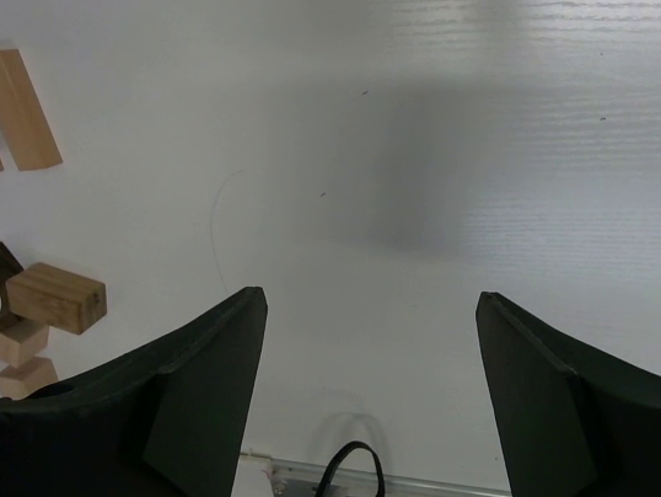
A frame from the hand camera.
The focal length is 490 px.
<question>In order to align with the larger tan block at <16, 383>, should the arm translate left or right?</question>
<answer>Left, I think.</answer>
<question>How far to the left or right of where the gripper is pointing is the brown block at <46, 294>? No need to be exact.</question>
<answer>For the brown block at <46, 294>: 23 cm to the left.</answer>
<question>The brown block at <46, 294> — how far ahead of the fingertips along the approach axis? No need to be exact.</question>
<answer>11 cm forward.</answer>
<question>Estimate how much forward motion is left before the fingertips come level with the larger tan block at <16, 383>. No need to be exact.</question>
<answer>9 cm more.</answer>
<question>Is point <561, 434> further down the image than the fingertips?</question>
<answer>Yes.</answer>
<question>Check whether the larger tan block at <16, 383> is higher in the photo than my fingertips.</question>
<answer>No.</answer>
